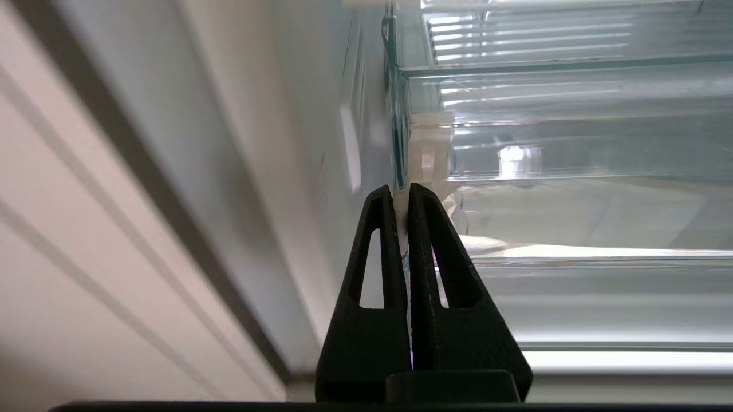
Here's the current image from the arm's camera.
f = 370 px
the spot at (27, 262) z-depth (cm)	21.1
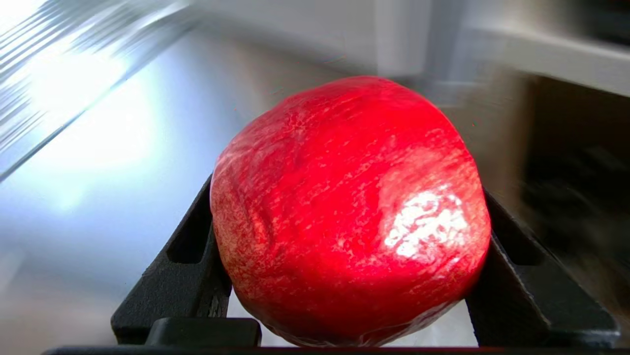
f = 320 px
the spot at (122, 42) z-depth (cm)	57.8
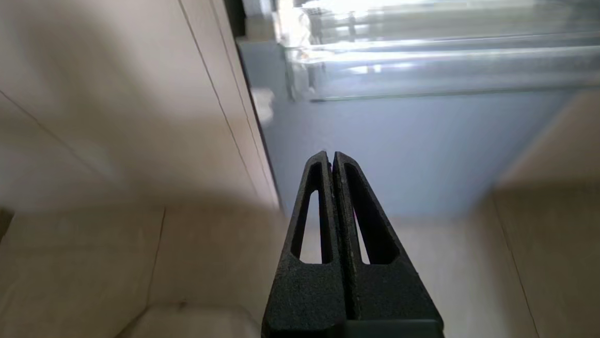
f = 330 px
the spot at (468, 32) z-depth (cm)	51.1
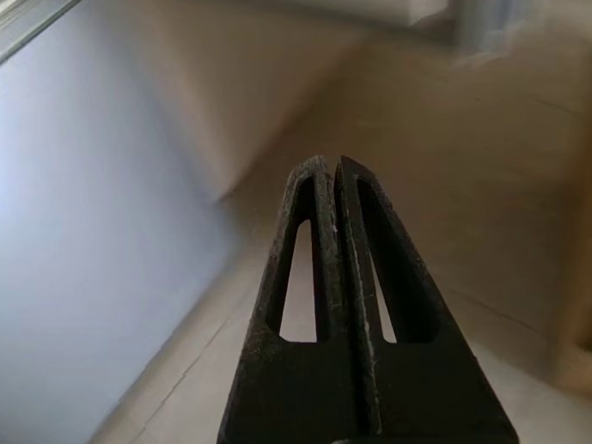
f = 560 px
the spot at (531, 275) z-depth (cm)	118.7
